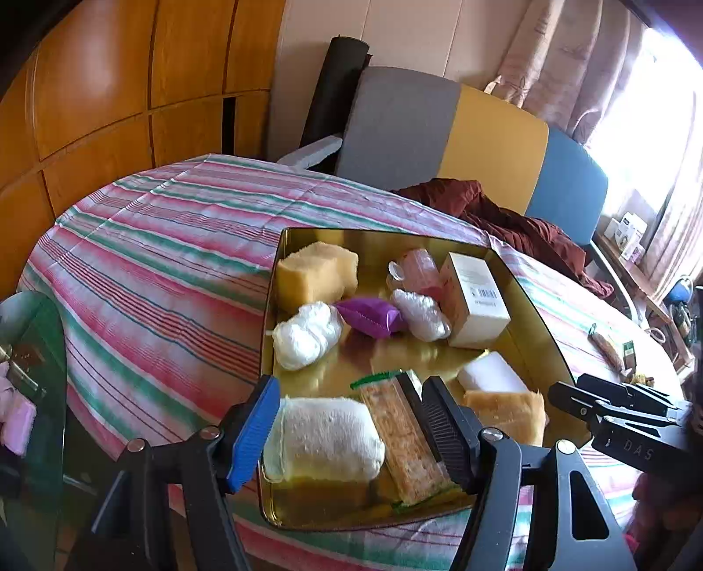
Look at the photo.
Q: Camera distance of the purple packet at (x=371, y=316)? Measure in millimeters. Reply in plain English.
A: Looking through the camera, the purple packet at (x=371, y=316) is about 229 mm away.
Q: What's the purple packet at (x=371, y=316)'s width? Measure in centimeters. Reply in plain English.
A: The purple packet at (x=371, y=316) is roughly 3.5 cm across.
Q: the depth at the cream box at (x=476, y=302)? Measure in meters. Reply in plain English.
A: The cream box at (x=476, y=302) sits 0.242 m from the camera.
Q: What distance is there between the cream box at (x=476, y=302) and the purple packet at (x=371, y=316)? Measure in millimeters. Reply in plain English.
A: The real-world distance between the cream box at (x=476, y=302) and the purple packet at (x=371, y=316) is approximately 106 mm.
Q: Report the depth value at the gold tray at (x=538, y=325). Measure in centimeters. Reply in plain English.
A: Looking through the camera, the gold tray at (x=538, y=325) is about 24.6 cm away.
